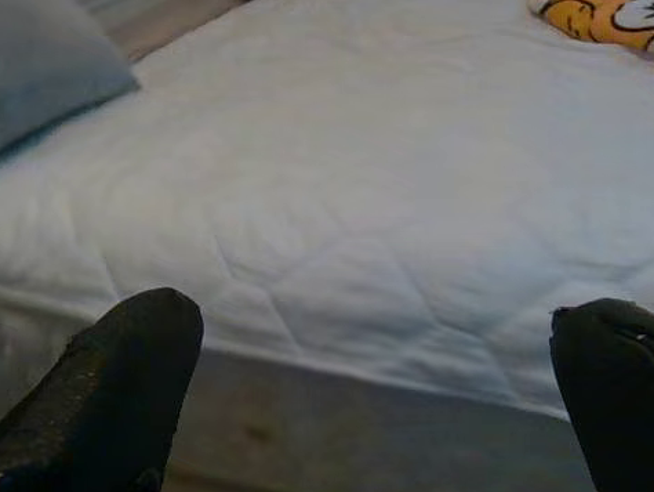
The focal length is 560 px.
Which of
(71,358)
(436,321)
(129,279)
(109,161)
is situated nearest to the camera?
(71,358)

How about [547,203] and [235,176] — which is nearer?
[547,203]

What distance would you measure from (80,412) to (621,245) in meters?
0.44

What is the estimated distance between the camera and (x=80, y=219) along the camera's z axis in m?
0.60

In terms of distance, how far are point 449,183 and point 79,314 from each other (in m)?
0.38

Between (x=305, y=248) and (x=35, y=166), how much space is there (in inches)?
16.64

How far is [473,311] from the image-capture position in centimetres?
43.2

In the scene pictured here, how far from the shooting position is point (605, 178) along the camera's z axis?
19.00 inches

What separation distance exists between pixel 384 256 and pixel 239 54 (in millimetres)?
672

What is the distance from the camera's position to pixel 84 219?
23.38 inches

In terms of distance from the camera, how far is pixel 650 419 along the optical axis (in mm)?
72

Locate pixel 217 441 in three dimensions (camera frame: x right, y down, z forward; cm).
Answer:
(-11.8, 21.0, 59.9)

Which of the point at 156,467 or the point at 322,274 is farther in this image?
the point at 322,274

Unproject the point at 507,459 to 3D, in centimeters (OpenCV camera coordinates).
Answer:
(15.2, 18.0, 46.7)

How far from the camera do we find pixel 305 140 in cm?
65.1

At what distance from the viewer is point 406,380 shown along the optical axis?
458 millimetres

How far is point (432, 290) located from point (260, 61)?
0.64 metres

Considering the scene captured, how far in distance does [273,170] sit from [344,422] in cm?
26.5

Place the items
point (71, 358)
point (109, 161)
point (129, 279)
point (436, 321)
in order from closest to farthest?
point (71, 358), point (436, 321), point (129, 279), point (109, 161)

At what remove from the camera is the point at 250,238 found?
516 mm

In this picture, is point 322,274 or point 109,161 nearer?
point 322,274

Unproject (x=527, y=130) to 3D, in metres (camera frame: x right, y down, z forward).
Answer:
(0.204, -0.117, 0.582)

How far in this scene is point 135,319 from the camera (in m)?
0.08
